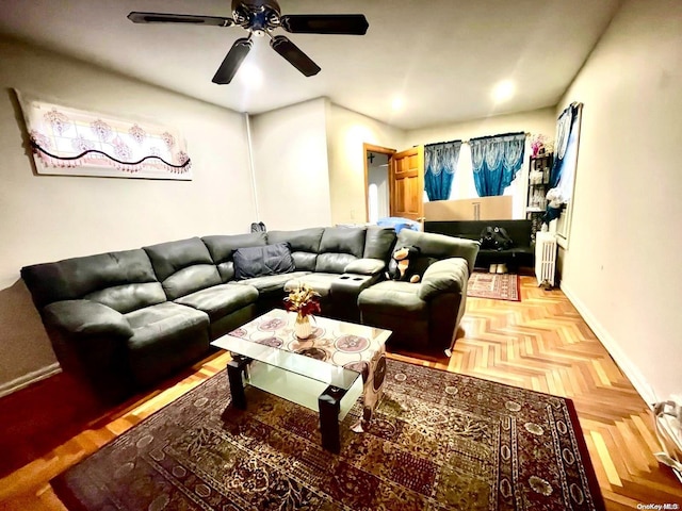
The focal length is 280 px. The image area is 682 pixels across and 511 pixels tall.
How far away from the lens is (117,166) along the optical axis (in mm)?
2676

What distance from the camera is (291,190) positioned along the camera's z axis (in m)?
4.00

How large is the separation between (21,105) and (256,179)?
2362 mm

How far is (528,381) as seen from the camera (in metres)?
1.85

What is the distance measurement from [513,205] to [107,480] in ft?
19.5

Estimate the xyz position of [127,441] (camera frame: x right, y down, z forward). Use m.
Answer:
(-1.16, 1.01, 1.54)

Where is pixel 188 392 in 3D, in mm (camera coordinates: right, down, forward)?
(-1046, 936, 1930)

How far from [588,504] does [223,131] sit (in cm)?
448

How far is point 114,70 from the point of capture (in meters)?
2.62

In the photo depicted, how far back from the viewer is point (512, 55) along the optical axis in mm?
2691

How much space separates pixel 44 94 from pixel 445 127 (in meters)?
5.45

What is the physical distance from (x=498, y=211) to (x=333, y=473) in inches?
196

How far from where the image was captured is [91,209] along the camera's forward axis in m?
2.53

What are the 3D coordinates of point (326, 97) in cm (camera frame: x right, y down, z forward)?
(-18, -197, 352)

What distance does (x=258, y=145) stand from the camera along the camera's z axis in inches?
162

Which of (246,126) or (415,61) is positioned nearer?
(415,61)

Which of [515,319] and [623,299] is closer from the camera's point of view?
[623,299]

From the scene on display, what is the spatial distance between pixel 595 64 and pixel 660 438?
3016 millimetres

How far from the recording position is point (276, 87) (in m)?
3.17

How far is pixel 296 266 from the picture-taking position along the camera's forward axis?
3.41 meters

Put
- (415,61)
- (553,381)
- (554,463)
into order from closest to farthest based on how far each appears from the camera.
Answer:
(554,463)
(553,381)
(415,61)

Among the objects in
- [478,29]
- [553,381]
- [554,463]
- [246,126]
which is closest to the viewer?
[554,463]

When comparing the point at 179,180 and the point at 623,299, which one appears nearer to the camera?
the point at 623,299
